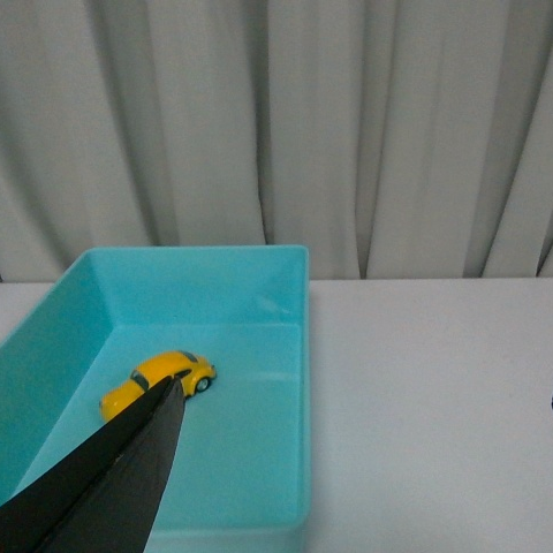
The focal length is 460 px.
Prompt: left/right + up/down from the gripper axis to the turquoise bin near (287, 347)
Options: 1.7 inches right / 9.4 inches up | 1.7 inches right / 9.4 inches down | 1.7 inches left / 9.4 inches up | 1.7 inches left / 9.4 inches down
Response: 1.7 inches left / 9.4 inches down

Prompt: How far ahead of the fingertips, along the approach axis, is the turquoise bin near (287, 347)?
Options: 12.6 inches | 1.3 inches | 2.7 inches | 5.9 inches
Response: 12.6 inches

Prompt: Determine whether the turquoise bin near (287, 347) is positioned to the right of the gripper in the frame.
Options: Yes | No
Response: No

